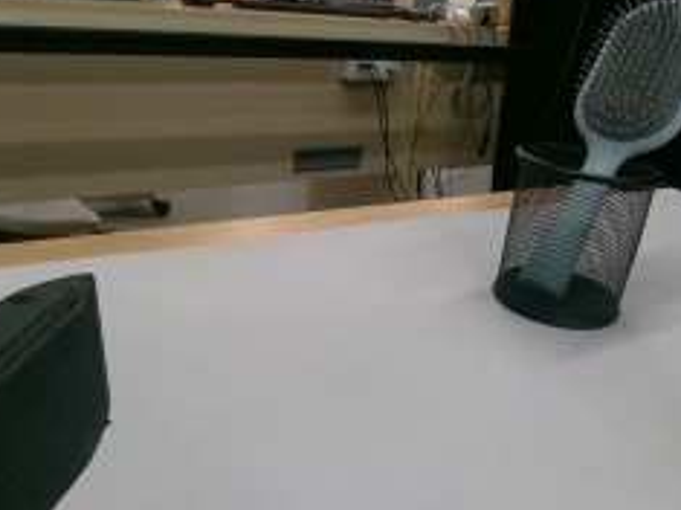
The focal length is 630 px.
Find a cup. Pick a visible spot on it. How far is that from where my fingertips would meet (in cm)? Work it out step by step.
Where the fingertips would meet: pixel (390, 300), depth ≈ 11.4 cm
Cup: pixel (572, 302), depth ≈ 38.7 cm
Forward = object depth - fingertip depth = 38.7 - 11.4 = 27.3 cm
Right of the fingertips ≈ 13.5 cm
Down from the fingertips ≈ 2.0 cm
Distance = √(forward² + right² + down²) = √(27.3² + 13.5² + 2.0²) = 30.5 cm
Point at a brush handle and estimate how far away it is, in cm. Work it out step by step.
Location: (552, 265)
Edge pixels: (541, 285), (587, 184)
Apparent size = √((587 - 541)² + (285 - 184)²) = 111 px
Physical size ≈ 6.7 cm
Depth = focal length · physical size / apparent size = 630 · 6.7 / 111 = 38.0 cm
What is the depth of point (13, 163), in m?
1.336
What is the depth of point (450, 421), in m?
0.293
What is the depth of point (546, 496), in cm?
25.3
